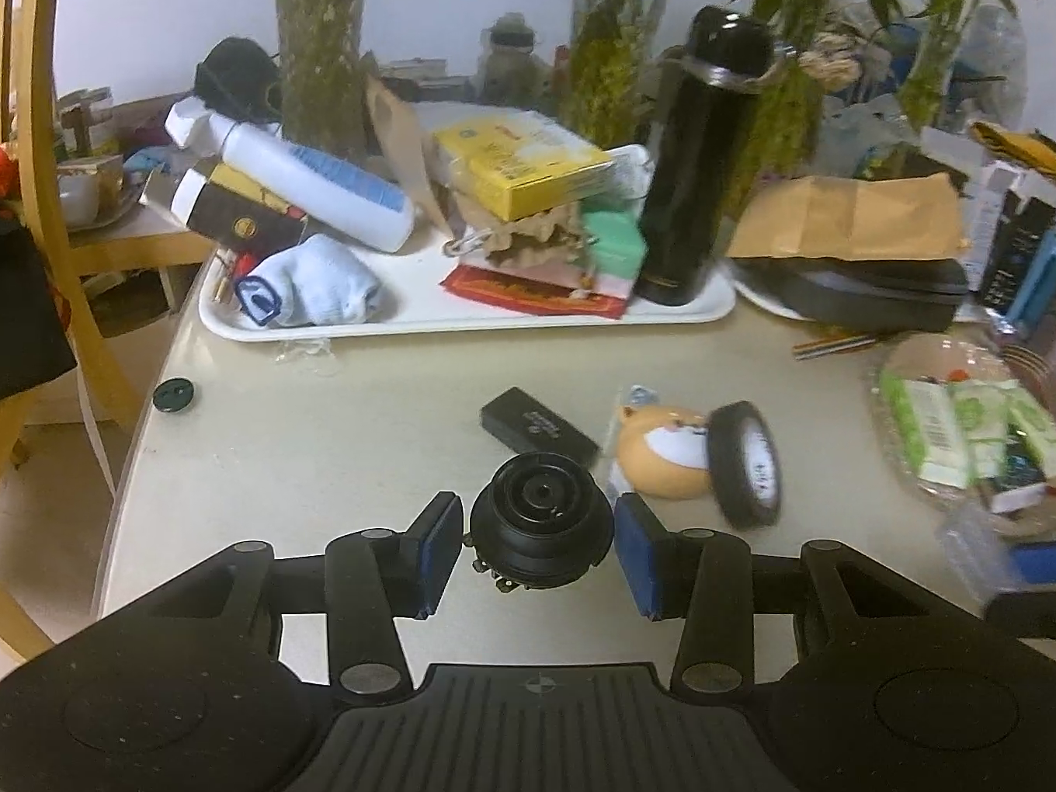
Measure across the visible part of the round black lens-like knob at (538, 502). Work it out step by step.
Actual size ~ 3.6 cm
Edges: (537, 452), (542, 589)
Apparent size = sqrt((542 - 537)**2 + (589 - 452)**2) = 137 px
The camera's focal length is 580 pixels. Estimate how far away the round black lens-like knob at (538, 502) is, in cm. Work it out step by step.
Depth = focal length * actual size / apparent size = 580 * 3.6 / 137 = 15.2 cm
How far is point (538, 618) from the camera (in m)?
0.260
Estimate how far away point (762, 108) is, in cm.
54.1
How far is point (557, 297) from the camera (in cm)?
43.2
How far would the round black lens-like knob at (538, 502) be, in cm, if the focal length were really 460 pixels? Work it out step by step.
Depth = focal length * actual size / apparent size = 460 * 3.6 / 137 = 12.1 cm
